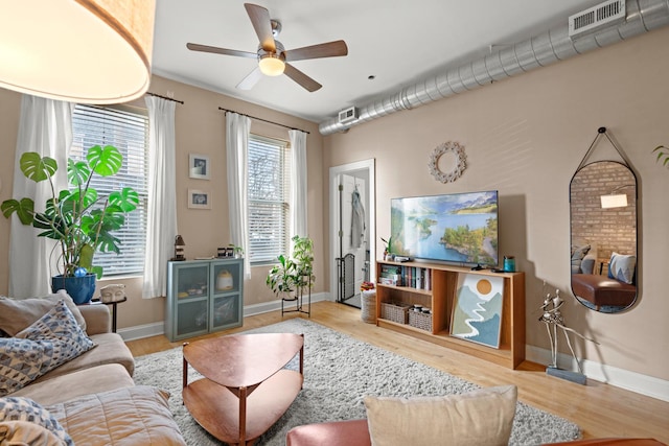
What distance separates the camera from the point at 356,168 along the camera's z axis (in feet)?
16.1

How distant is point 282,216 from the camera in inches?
198

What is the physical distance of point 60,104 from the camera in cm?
311

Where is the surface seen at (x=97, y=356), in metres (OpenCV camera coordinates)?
(-1.48, 0.83, 1.98)

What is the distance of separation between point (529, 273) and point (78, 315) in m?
3.82

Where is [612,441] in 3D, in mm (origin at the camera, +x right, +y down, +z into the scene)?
(787, 619, 900)

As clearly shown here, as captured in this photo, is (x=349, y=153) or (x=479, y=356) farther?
(x=349, y=153)

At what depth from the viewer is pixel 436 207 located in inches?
142

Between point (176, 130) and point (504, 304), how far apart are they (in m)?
4.16

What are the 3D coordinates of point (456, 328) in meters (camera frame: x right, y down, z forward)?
(1.30, 1.13, 3.40)

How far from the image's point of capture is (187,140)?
3.97 m

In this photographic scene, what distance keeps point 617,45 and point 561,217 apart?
1475mm

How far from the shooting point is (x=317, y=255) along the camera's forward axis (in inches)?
212

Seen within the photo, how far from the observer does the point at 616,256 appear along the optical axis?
260 centimetres

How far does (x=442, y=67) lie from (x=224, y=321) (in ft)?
13.0

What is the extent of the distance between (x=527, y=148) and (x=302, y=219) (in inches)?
123

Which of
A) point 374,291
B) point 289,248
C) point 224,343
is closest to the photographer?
point 224,343

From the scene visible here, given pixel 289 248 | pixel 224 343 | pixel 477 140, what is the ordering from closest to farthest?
pixel 224 343, pixel 477 140, pixel 289 248

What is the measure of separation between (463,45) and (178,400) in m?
3.94

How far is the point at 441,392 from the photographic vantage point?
7.97ft

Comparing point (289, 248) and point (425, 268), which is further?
point (289, 248)

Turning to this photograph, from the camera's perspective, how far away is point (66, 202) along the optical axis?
287cm

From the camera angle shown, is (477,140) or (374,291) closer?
(477,140)
